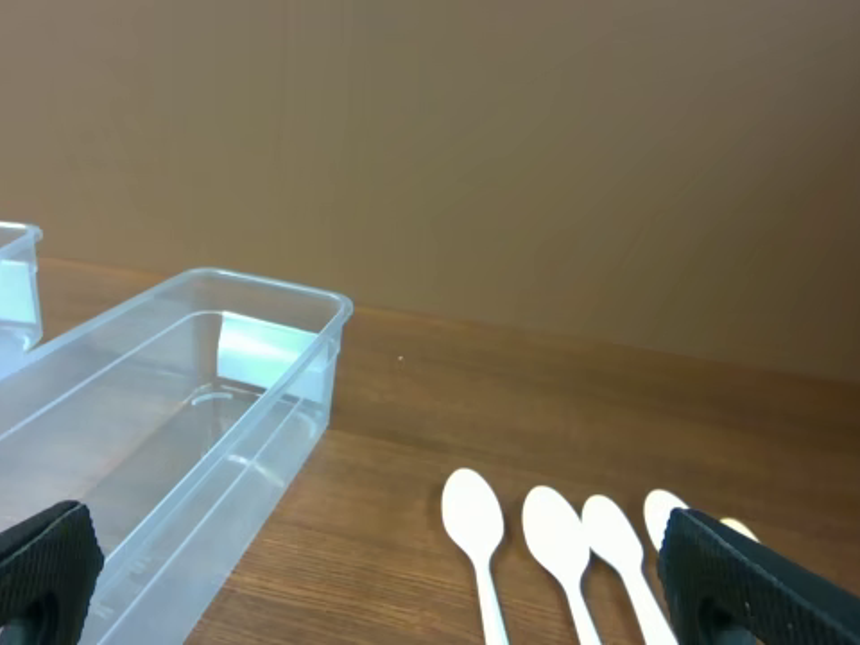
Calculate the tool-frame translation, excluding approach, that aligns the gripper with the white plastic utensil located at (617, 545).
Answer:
right 14.0cm, then down 19.2cm
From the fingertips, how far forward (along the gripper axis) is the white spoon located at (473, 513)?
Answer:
20.6cm
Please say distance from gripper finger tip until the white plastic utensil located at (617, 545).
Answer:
30.2cm
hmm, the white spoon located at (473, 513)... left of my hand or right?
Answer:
right
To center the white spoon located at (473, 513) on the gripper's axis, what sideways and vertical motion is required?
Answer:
right 5.8cm, then down 18.6cm
